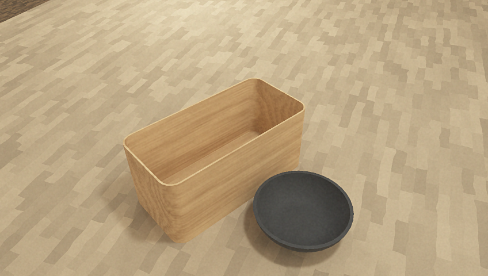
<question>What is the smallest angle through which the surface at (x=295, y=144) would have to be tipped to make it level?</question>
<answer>about 90°</answer>
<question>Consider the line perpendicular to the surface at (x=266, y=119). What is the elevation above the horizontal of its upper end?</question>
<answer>about 0°</answer>
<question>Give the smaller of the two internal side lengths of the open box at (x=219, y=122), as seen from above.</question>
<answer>about 3.0 inches</answer>
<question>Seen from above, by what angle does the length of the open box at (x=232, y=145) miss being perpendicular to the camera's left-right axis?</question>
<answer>about 49°</answer>
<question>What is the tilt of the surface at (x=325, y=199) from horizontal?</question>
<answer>about 45°</answer>
